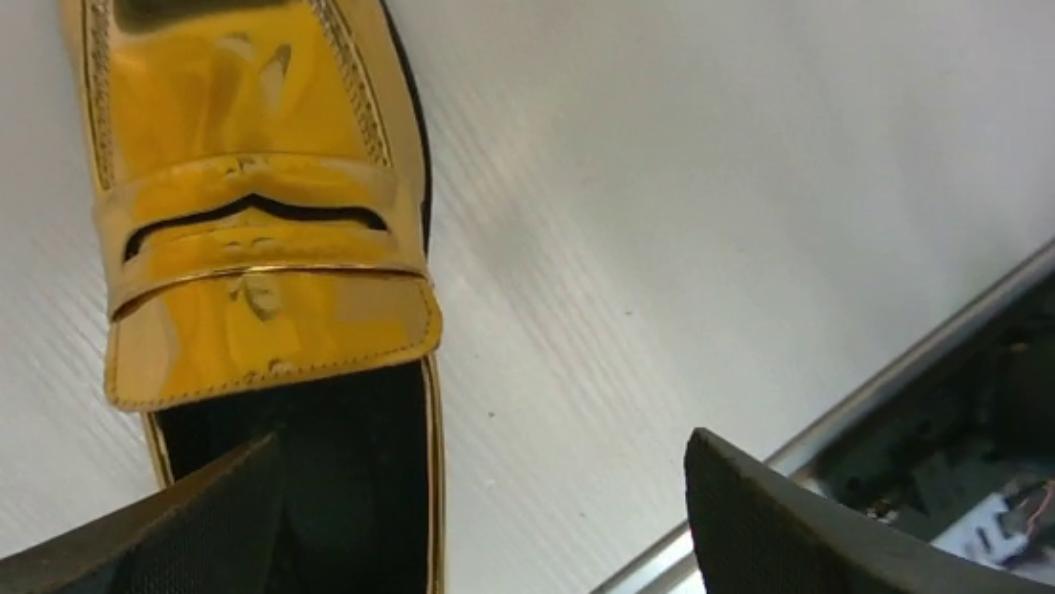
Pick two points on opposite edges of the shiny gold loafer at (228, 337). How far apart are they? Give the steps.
Actual size ≈ 8.0 cm
Edges: (108, 352), (439, 312)
Size in pixels = √((439 - 108)² + (352 - 312)²) = 333 px
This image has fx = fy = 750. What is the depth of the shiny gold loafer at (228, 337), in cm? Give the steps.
Depth = focal length · actual size / size in pixels = 750 · 8.0 / 333 = 18.0 cm
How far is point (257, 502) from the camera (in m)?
0.133
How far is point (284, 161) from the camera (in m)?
0.182
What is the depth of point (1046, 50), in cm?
30.1
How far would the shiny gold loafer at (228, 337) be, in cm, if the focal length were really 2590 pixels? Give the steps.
Depth = focal length · actual size / size in pixels = 2590 · 8.0 / 333 = 62.2 cm
